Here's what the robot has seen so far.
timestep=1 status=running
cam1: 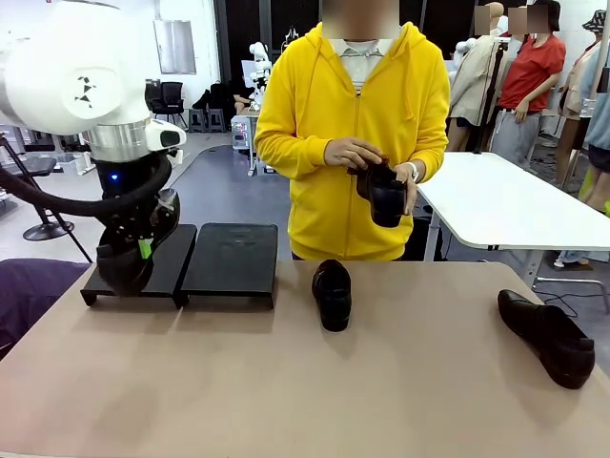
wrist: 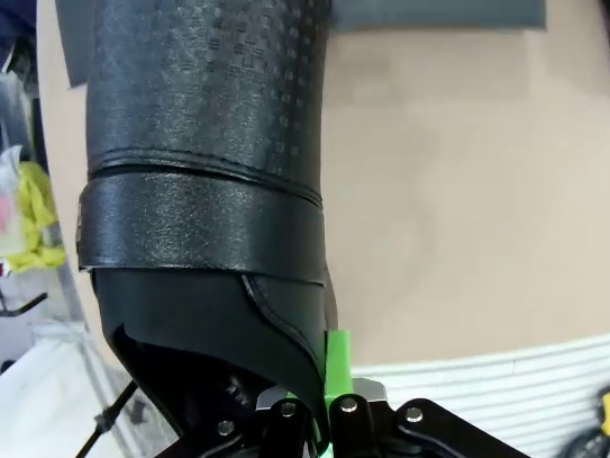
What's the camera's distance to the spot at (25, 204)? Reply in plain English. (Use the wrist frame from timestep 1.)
By my estimate, the spot at (25, 204) is 125.8 cm from the camera.
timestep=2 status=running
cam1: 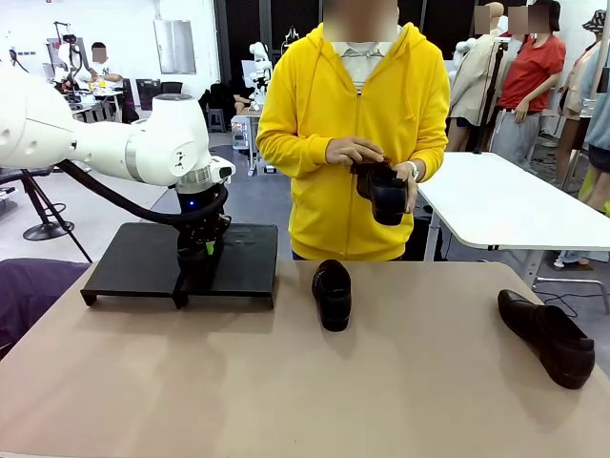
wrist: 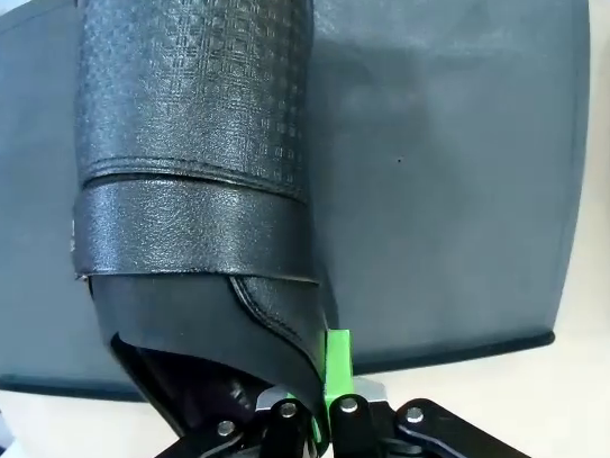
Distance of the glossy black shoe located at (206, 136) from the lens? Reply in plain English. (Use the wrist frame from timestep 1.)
The camera is separated from the glossy black shoe located at (206, 136) by 9.3 cm.
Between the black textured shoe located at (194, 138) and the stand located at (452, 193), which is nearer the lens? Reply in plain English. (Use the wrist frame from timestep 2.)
Out of the stand located at (452, 193) and the black textured shoe located at (194, 138), closest to the camera is the black textured shoe.
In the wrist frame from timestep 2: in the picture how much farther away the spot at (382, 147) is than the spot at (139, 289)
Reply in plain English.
Compared with the spot at (139, 289), the spot at (382, 147) is farther from the lens by 9.1 cm.
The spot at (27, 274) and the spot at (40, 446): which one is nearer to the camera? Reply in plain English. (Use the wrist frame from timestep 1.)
Of the two, the spot at (27, 274) and the spot at (40, 446), the one nearest the camera is the spot at (40, 446).
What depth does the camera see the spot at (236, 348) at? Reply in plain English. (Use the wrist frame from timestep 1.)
The estimated depth of the spot at (236, 348) from the camera is 9.7 cm.
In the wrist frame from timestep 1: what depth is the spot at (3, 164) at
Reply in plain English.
In camera coordinates, the spot at (3, 164) has a depth of 121.4 cm.
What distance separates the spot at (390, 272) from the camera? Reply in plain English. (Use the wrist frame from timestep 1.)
The spot at (390, 272) has a depth from the camera of 41.8 cm.
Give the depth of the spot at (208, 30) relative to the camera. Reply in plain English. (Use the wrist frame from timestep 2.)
The estimated depth of the spot at (208, 30) from the camera is 9.4 cm.
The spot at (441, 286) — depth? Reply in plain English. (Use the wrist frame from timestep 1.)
The camera is separated from the spot at (441, 286) by 41.5 cm.
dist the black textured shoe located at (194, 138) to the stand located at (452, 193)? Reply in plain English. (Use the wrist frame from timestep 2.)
From the black textured shoe located at (194, 138) to the stand located at (452, 193) it is 13.9 cm.
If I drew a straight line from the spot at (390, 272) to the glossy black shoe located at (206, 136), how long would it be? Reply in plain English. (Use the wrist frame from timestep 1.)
The Euclidean distance from the spot at (390, 272) to the glossy black shoe located at (206, 136) measures 35.0 cm.
